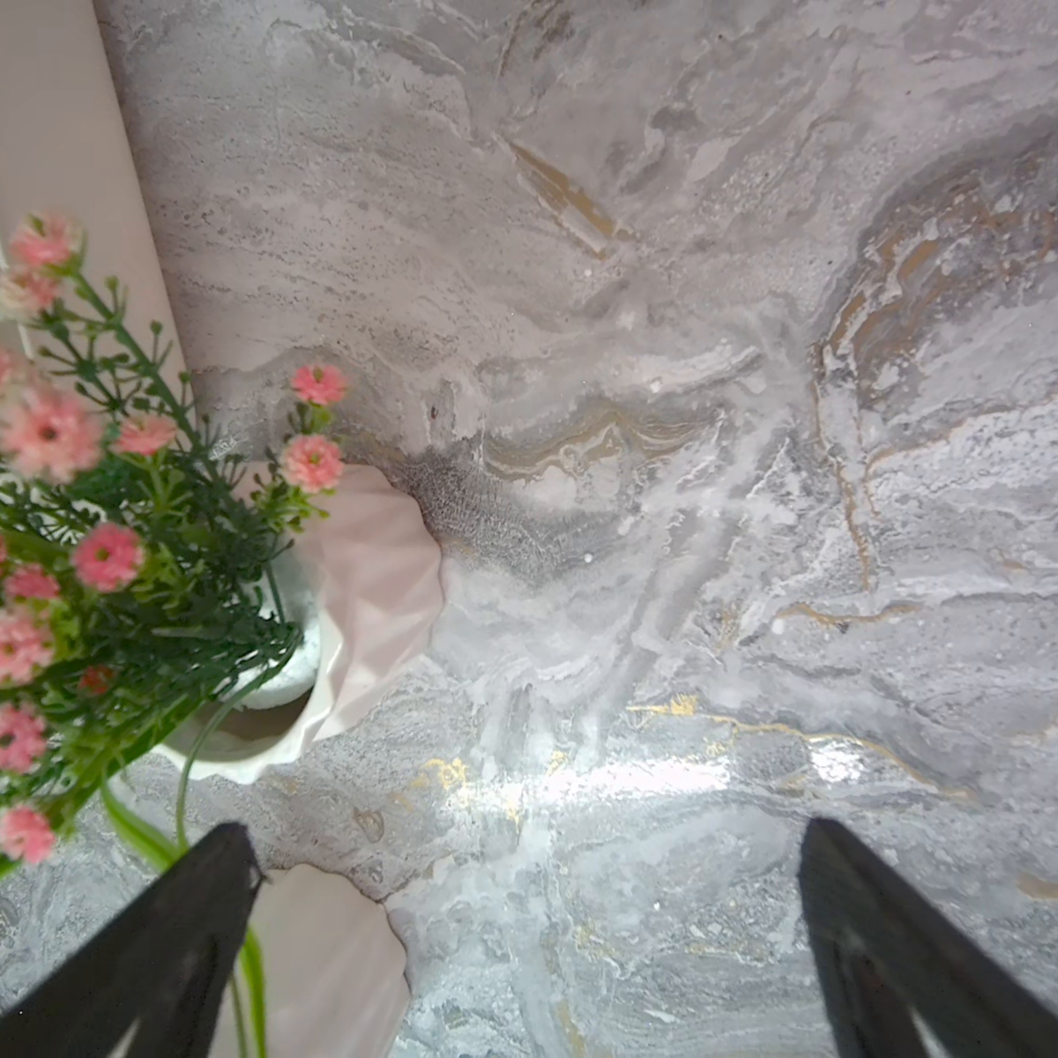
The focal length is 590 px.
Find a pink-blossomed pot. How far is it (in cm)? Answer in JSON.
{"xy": [361, 567], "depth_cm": 17.8}
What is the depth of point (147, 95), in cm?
24.3
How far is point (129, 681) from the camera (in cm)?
12.4
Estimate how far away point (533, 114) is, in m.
0.21
